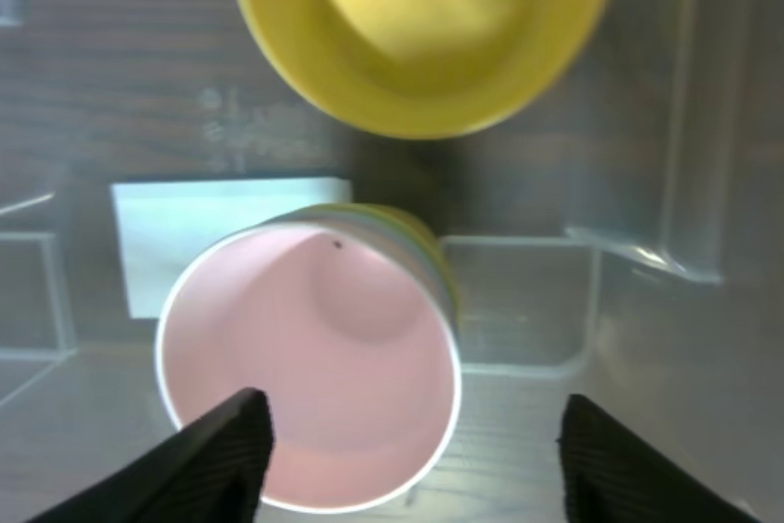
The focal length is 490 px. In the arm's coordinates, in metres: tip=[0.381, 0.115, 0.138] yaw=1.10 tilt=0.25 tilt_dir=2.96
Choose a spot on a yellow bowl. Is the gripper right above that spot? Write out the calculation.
Yellow bowl: at (421, 62)
Spot straight below the gripper: (433, 269)
Gap right in the picture ≈ -0.005 m
Gap up in the picture ≈ 0.093 m
Picture right, in the arm's axes = (cos(yaw), sin(yaw)) = (cos(1.10), sin(1.10)) = (0.454, 0.891)
Picture up, in the arm's axes = (-sin(yaw), cos(yaw)) = (-0.891, 0.454)
Move = gap right × picture right + gap up × picture up = -0.005 × (0.454, 0.891) + 0.093 × (-0.891, 0.454) = (-0.085, 0.038) m
Goal = tip + move = (0.381, 0.115) + (-0.085, 0.038) = (0.296, 0.153) m
Distance to move = √((-0.085)² + 0.038²) = 0.093 m
Lined up (within 0.02 m)? 0.093 ≥ 0.02, so no
